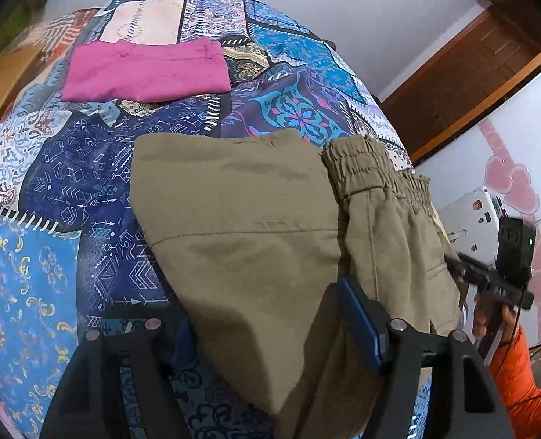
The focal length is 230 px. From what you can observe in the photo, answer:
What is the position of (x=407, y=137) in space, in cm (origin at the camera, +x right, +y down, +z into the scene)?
(136.1, -82.5, 183.8)

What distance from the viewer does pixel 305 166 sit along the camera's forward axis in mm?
146

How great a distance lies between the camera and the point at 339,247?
0.12 meters

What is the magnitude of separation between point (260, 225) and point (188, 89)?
0.26 m

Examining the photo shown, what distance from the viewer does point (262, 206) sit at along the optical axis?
0.12 meters

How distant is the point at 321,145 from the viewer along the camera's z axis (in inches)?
8.96

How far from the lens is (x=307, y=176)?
142 mm

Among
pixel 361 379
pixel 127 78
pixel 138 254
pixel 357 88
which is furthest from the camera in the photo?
pixel 357 88

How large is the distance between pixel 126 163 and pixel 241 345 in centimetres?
17.7

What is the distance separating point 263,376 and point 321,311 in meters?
0.04

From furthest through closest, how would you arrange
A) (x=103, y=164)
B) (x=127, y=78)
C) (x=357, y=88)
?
(x=357, y=88) > (x=127, y=78) > (x=103, y=164)

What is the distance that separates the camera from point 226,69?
11.58 inches

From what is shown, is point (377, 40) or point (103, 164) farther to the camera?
point (377, 40)

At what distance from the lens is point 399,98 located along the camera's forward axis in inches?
72.47

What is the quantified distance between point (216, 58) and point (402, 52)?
7.257 feet

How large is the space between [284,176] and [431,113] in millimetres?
2302

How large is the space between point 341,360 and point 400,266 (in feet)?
0.19

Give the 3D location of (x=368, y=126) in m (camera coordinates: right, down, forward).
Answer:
(0.168, -0.160, 0.337)

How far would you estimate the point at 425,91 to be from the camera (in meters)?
1.56

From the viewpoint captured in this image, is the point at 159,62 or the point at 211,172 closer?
the point at 211,172

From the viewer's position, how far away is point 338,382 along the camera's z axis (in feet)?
0.27

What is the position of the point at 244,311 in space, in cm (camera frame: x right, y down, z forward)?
(-1.1, 4.0, 9.1)
